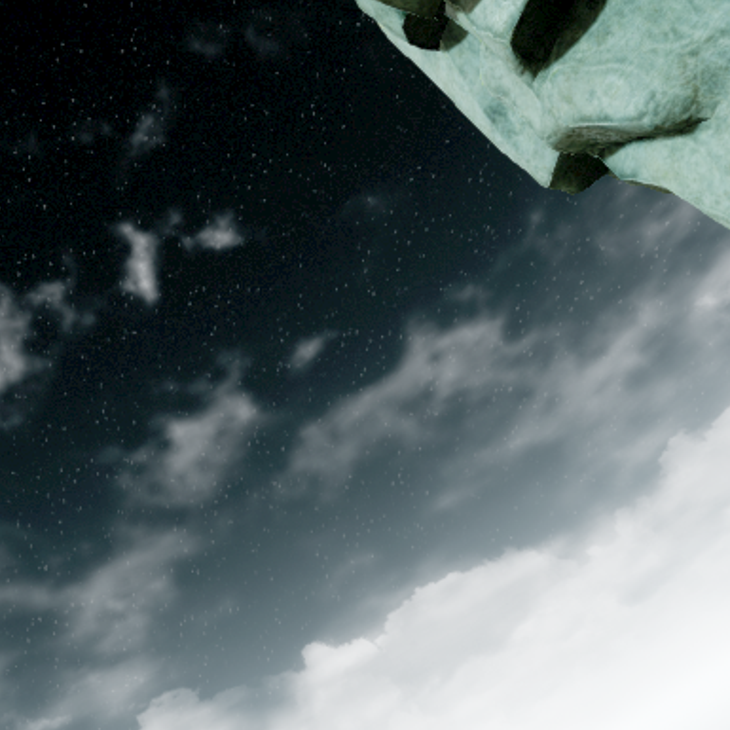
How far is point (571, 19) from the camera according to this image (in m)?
6.61

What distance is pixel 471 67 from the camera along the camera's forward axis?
28.2 feet

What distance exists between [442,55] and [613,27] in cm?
311

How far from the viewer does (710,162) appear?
6263mm

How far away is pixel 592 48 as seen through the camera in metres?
6.50

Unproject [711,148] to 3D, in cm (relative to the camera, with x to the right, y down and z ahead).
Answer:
(306, -189, 621)

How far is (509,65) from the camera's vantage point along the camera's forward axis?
705cm

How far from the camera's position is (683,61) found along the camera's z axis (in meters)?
5.98

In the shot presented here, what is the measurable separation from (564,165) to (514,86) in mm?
1322

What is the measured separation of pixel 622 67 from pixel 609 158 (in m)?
1.35

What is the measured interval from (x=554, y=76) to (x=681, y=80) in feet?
4.15

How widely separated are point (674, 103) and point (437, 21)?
144 inches

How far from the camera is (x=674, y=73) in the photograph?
19.8ft

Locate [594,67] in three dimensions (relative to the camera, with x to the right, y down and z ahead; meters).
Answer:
(2.11, -2.79, 6.52)

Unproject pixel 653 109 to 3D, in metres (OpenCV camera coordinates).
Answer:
(2.55, -2.27, 6.23)

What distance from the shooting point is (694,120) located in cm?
621

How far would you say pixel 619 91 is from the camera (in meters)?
6.43
